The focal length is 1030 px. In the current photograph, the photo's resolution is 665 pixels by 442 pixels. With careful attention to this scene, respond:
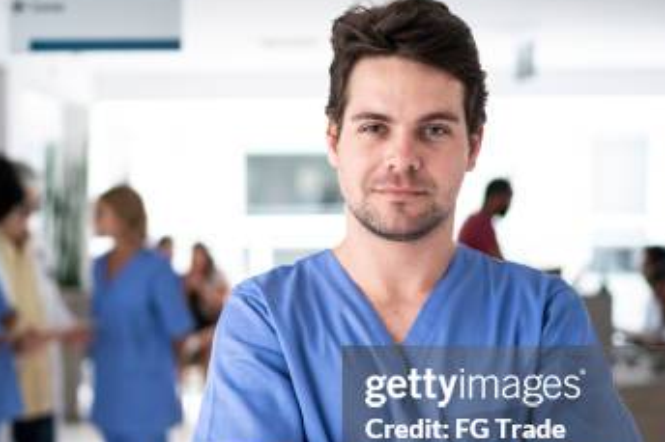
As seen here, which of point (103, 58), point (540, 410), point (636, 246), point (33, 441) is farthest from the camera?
point (103, 58)

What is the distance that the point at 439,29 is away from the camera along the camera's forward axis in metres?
1.10

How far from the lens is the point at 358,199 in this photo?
1106 millimetres

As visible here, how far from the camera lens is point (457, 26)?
3.67 ft

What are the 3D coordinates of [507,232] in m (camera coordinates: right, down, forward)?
(0.28, 0.02, 1.67)

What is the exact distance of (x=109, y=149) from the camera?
360cm

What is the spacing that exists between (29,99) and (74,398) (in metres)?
2.28

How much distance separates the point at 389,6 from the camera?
1116mm

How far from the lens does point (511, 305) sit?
1.20m

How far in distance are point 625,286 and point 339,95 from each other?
865 mm

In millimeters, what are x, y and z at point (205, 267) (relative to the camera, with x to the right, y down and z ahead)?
(-399, 146, 3231)

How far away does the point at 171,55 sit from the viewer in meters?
2.90

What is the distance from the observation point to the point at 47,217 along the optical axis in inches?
197

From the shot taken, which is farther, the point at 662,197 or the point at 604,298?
the point at 662,197

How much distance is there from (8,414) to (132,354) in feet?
1.56

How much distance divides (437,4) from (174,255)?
238 cm

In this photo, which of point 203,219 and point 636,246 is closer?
point 636,246

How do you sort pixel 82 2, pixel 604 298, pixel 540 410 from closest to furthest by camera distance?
pixel 540 410 < pixel 604 298 < pixel 82 2

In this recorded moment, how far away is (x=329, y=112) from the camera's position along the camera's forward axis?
1.17 m

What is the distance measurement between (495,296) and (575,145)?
128 centimetres

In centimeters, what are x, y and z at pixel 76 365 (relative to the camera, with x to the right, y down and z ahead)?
(-157, 89, 618)

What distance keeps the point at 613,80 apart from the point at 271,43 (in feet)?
3.77

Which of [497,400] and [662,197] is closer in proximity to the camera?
[497,400]
